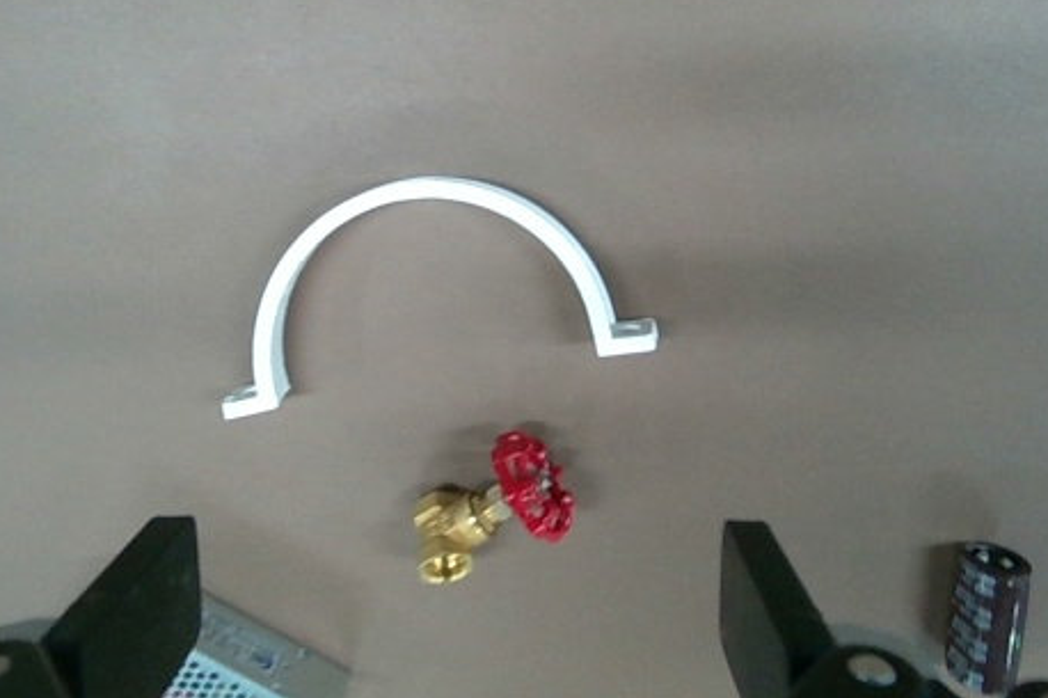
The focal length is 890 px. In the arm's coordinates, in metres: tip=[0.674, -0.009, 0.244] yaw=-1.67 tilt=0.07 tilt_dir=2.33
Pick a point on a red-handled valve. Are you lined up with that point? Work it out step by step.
Red-handled valve: pixel (541, 500)
Where the gripper would land: (516, 293)
Gap right in the image ≈ 0.010 m
Gap up in the image ≈ -0.081 m
Image right, in the arm's axes = (cos(yaw), sin(yaw)) = (cos(-1.67), sin(-1.67)) = (-0.099, -0.995)
Image up, in the arm's axes = (-sin(yaw), cos(yaw)) = (0.995, -0.099)
Move = gap right × image right + gap up × image up = 0.010 × (-0.099, -0.995) + (-0.081) × (0.995, -0.099) = (-0.082, -0.002) m
Goal = tip + move = (0.674, -0.009) + (-0.082, -0.002) = (0.592, -0.011) m
Length of the move = √((-0.082)² + (-0.002)²) = 0.082 m
Lined up (within 0.02 m)? 0.082 ≥ 0.02, so no
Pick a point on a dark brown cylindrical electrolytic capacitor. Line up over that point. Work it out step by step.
Dark brown cylindrical electrolytic capacitor: pixel (994, 577)
Where the gripper would land: (516, 293)
Gap right in the image ≈ 0.214 m
Gap up in the image ≈ -0.128 m
Image right, in the arm's axes = (cos(yaw), sin(yaw)) = (cos(-1.67), sin(-1.67)) = (-0.099, -0.995)
Image up, in the arm's axes = (-sin(yaw), cos(yaw)) = (0.995, -0.099)
Move = gap right × image right + gap up × image up = 0.214 × (-0.099, -0.995) + (-0.128) × (0.995, -0.099) = (-0.149, -0.200) m
Goal = tip + move = (0.674, -0.009) + (-0.149, -0.200) = (0.525, -0.209) m
Length of the move = √((-0.149)² + (-0.200)²) = 0.249 m
Lined up before the move (within 0.02 m)? 0.249 ≥ 0.02, so no
